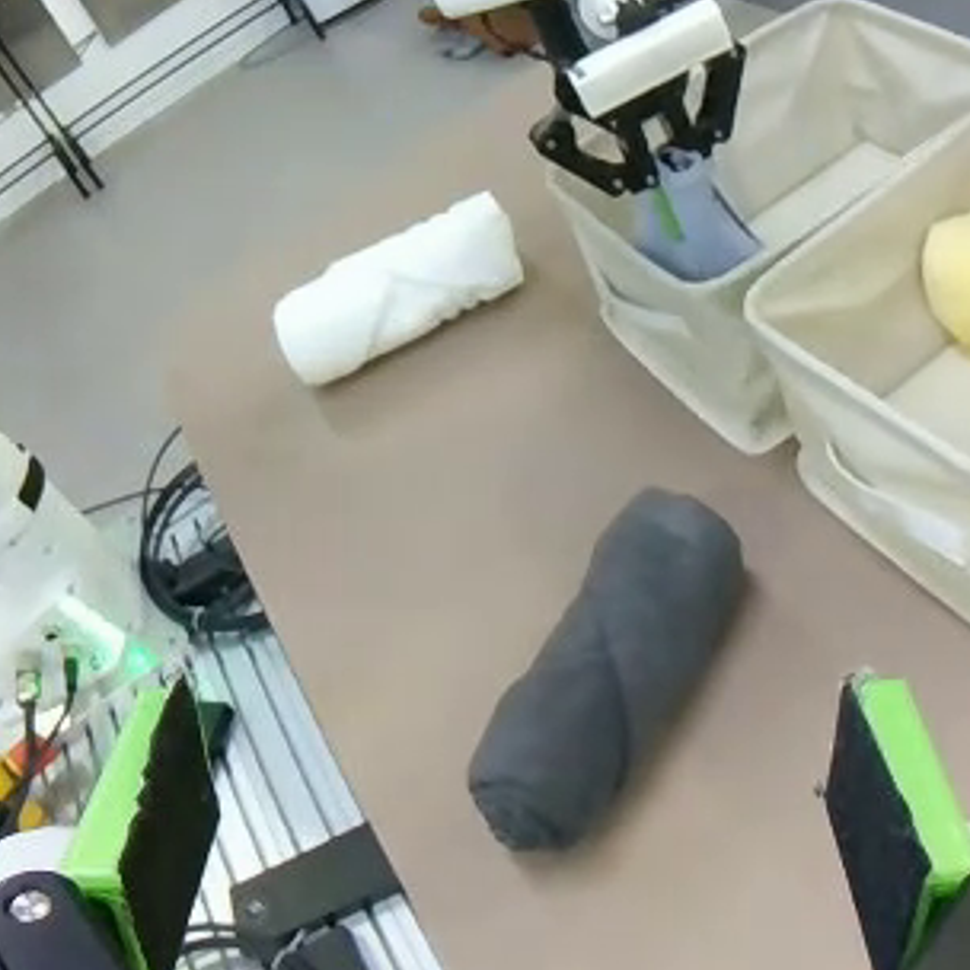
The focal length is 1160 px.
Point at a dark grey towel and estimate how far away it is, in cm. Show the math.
Position in the image: (607, 671)
Endpoints: (506, 847), (714, 511)
Apparent size = √((714 − 506)² + (847 − 511)²) = 395 px
Actual size ≈ 21.2 cm
Depth = focal length × actual size / apparent size = 1160 × 21.2 / 395 = 62.3 cm
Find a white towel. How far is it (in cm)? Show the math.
Position in the image: (403, 285)
Endpoints: (280, 349), (511, 233)
Apparent size = √((511 − 280)² + (349 − 233)²) = 258 px
Actual size ≈ 21.1 cm
Depth = focal length × actual size / apparent size = 1160 × 21.1 / 258 = 94.9 cm
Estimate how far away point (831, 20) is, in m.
0.828
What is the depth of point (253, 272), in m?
1.176
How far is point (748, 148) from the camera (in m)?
0.858
